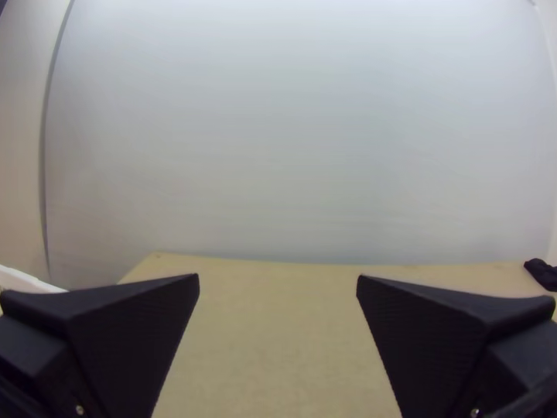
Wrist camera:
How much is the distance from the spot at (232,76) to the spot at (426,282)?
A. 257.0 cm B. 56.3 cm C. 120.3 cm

B. 56.3 cm

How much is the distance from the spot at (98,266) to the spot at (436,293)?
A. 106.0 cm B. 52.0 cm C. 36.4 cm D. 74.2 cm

D. 74.2 cm

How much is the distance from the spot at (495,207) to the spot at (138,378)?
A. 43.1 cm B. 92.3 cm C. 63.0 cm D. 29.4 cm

B. 92.3 cm

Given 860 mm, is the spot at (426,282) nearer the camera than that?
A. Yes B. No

A. Yes

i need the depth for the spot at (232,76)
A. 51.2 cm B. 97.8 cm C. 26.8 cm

A. 51.2 cm

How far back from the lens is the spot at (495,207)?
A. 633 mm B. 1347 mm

A. 633 mm

